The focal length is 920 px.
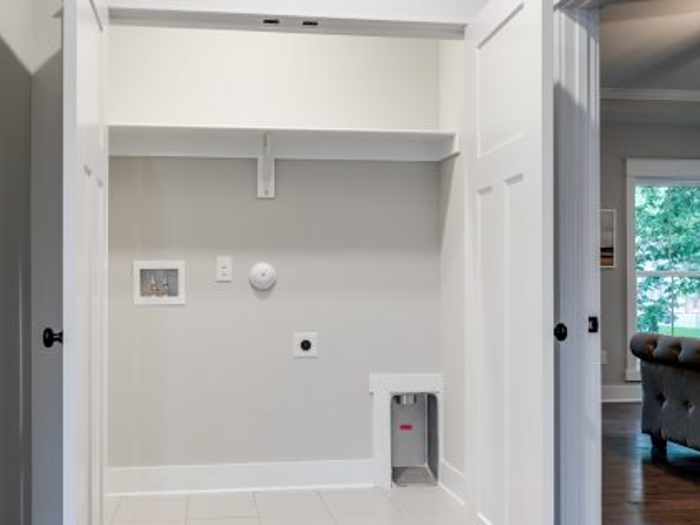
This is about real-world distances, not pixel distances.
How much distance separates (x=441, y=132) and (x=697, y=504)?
6.63 ft

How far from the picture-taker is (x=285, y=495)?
13.6ft

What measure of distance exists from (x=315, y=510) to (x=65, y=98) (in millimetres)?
2325

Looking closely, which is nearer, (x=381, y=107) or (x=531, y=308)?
(x=531, y=308)

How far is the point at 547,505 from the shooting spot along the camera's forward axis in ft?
7.50

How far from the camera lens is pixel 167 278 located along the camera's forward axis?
13.9ft

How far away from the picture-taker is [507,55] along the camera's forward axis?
8.59 ft

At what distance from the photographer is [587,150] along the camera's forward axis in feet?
9.00

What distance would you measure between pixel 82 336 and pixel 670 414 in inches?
144

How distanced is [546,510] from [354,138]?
2330 mm

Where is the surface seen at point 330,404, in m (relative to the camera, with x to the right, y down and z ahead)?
(-0.09, 0.67, 4.33)

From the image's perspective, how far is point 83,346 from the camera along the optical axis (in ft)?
7.25

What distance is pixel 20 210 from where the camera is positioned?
107 inches

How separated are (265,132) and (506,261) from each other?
5.72 feet

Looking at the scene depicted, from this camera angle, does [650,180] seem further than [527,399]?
Yes

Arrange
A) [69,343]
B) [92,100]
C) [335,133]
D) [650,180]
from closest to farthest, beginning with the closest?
[69,343] → [92,100] → [335,133] → [650,180]

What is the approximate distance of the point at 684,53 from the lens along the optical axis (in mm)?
5799

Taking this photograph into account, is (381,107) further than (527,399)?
Yes

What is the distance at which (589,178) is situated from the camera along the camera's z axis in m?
2.74

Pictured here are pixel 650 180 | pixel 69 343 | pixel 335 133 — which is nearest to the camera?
pixel 69 343

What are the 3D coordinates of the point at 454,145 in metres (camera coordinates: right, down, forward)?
(0.48, -0.53, 4.15)

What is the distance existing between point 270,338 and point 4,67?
2.09 metres

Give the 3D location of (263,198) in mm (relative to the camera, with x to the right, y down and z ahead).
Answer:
(-403, -299, 4298)
